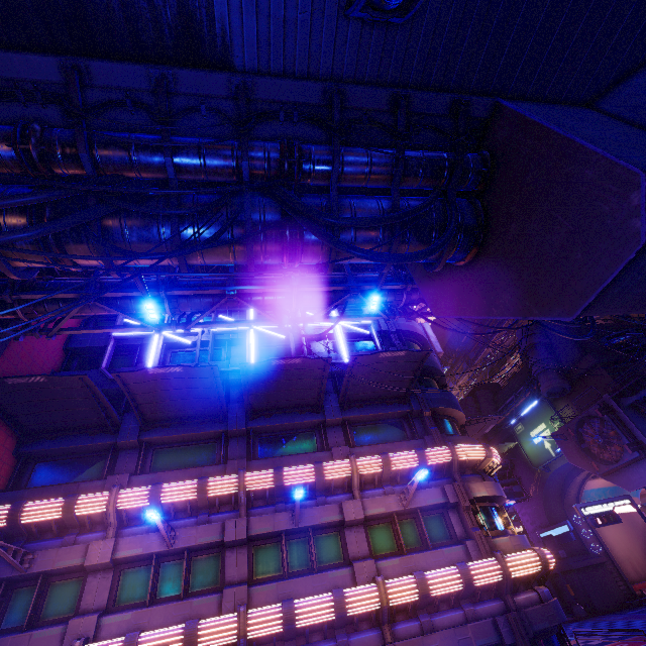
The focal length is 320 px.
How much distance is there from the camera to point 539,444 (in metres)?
37.6

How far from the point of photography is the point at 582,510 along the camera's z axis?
975 inches

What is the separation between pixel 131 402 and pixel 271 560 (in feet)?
29.3

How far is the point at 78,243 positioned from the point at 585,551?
52.6 meters

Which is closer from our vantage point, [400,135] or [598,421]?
[400,135]

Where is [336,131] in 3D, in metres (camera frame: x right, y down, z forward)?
(0.30, -4.15, 7.00)

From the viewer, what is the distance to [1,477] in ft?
44.8

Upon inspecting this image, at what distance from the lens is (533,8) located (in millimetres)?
6852

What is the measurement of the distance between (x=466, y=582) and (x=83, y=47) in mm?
19395

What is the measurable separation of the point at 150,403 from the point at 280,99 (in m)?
13.7

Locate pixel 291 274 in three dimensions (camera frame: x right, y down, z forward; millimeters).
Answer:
(-1360, -2093, 13812)

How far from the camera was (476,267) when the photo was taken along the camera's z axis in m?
8.70

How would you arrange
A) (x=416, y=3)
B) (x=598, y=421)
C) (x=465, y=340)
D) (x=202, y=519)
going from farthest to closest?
1. (x=465, y=340)
2. (x=598, y=421)
3. (x=202, y=519)
4. (x=416, y=3)

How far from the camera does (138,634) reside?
1062cm

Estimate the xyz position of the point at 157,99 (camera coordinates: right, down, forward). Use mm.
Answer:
(-3189, -4321, 6242)

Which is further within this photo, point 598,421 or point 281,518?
point 598,421

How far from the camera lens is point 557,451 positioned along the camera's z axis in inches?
1390

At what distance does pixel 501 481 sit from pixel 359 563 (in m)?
36.5

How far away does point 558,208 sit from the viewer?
629cm

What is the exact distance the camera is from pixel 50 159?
6281mm

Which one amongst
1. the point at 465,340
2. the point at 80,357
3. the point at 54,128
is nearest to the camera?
the point at 54,128

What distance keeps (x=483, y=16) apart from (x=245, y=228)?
673 cm

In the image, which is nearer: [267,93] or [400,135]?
[267,93]
